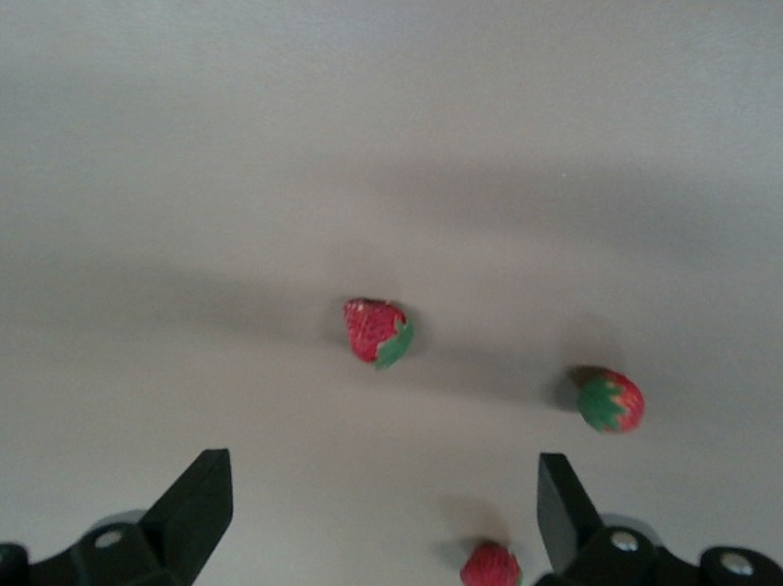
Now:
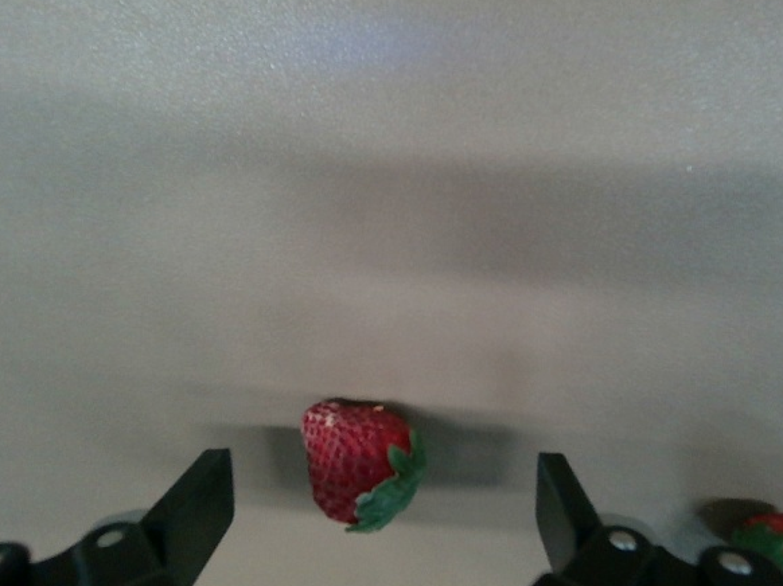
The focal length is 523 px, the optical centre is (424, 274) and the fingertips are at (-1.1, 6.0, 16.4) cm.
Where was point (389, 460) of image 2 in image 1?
[395, 328]
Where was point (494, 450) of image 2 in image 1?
[453, 333]
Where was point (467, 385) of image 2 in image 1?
[439, 294]
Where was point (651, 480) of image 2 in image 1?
[542, 353]
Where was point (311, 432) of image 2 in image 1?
[349, 313]
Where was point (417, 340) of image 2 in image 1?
[411, 265]
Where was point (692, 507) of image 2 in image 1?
[565, 370]
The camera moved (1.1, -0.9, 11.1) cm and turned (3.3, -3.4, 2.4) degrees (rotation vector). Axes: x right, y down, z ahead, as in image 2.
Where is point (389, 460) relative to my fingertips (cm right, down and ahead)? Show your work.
Match in image 1: (395, 328)
Lens distortion: small
Without the rotation = (395, 328) rotated by (-3.3, 3.4, -2.4) degrees = (429, 359)
Parallax in y = 359 - 460 = -101 px
Pixels from centre = 359 - 274 = 85 px
Depth = (focal length * move down - pixels from centre * move ahead) / parallax = (523 * (-0.9) - 85 * 11.1) / (-101) = (-470.7 - 943.5) / (-101) = -1414.2 / (-101) = 14.0 cm
Right of the camera = (x - centre x) * depth / focal length = (389 - 424) * 14.0 / 523 = -0.9 cm
Down from the camera = (y - centre y) * depth / focal length = (460 - 274) * 14.0 / 523 = 5.0 cm
From the fingertips = (right, down, depth) - fingertips = (-0.9, 5.0, 14.0) - (-1.1, 6.0, 16.4) = (0.2, -1.0, -2.4) cm
Between the fingers? maybe
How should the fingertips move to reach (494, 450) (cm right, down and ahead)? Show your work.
Match in image 1: (453, 333)
Lens distortion: small
Without the rotation = (453, 333) rotated by (-3.3, 3.4, -2.4) degrees = (488, 362)
Parallax in y = 362 - 450 = -88 px
Pixels from centre = 362 - 274 = 88 px
Depth = (focal length * move down - pixels from centre * move ahead) / parallax = (523 * (-0.9) - 88 * 11.1) / (-88) = (-470.7 - 976.8) / (-88) = -1447.5 / (-88) = 16.4 cm
Right of the camera = (x - centre x) * depth / focal length = (494 - 424) * 16.4 / 523 = 2.2 cm
Down from the camera = (y - centre y) * depth / focal length = (450 - 274) * 16.4 / 523 = 5.5 cm
From the fingertips = (right, down, depth) - fingertips = (2.2, 5.5, 16.4) - (-1.1, 6.0, 16.4) = (3.3, -0.5, 0.0) cm
Between the fingers? maybe
